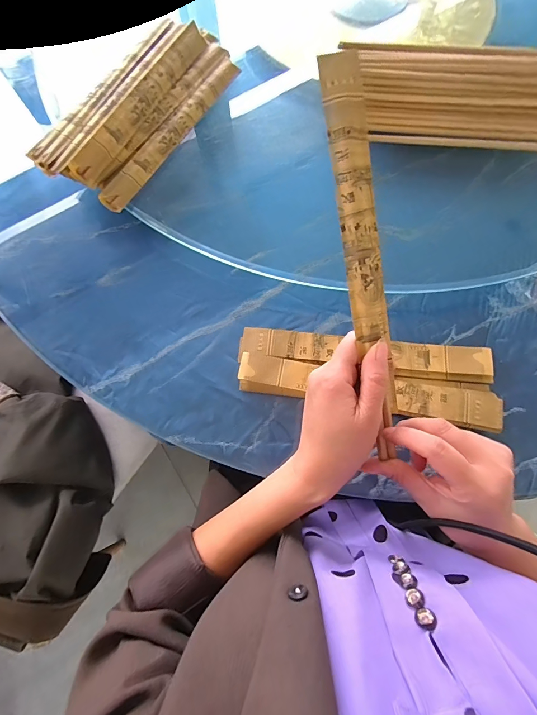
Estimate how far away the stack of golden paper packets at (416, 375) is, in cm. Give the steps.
Endpoints: (237, 356), (502, 401)
Real size ≈ 28.8 cm
Size in pixels = √((502 − 237)² + (401 − 356)²) = 269 px
Focal length ≈ 340 px
Depth = focal length × real size ÷ size in pixels = 340 × 28.8 ÷ 269 = 36.4 cm
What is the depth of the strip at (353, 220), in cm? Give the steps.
Endpoints: (338, 51), (377, 343)
Real size ≈ 22.1 cm
Size in pixels = √((377 − 338)² + (343 − 51)²) = 295 px
Depth = focal length × real size ÷ size in pixels = 340 × 22.1 ÷ 295 = 25.5 cm
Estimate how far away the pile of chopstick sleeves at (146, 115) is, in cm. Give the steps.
Endpoints: (73, 181), (216, 38)
Real size ≈ 24.6 cm
Size in pixels = √((216 − 73)² + (181 − 38)²) = 202 px
Depth = focal length × real size ÷ size in pixels = 340 × 24.6 ÷ 202 = 41.4 cm
